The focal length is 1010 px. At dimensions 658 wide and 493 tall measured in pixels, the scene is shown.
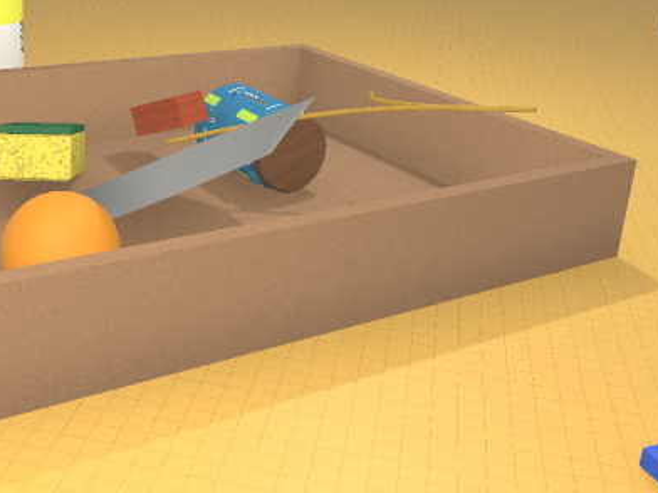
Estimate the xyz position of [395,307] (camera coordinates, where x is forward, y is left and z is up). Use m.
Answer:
(0.645, -0.041, -0.038)

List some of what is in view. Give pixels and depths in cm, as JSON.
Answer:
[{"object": "plate", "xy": [195, 163], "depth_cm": 61.2}, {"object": "sponge", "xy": [37, 151], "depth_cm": 73.0}, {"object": "block", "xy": [170, 113], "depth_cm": 82.7}]

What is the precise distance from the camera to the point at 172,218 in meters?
0.751

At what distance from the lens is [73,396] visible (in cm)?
51.7

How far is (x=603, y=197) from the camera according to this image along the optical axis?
2.412ft

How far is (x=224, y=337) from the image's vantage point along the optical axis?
22.30 inches

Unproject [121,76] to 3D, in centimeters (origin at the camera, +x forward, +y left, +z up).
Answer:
(89.6, 18.8, 15.5)

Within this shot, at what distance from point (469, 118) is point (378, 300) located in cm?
26.7

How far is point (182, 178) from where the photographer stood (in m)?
0.621

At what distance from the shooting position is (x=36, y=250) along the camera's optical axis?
0.559 metres

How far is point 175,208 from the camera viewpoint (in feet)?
2.528

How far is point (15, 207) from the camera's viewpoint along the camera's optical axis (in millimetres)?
744

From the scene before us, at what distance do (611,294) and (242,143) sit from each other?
0.897ft
